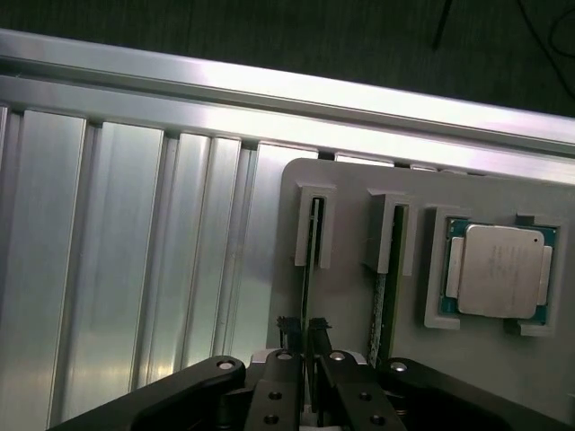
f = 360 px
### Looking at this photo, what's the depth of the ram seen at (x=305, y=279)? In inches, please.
6.3 inches

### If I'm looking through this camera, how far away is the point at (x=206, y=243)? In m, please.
0.182 metres

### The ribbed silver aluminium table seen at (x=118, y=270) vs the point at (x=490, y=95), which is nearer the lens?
the ribbed silver aluminium table seen at (x=118, y=270)

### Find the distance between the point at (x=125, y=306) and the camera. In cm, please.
18.2 centimetres

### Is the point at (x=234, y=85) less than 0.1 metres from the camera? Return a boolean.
false

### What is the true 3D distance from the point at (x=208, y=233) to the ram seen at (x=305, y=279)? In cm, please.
5.7 centimetres

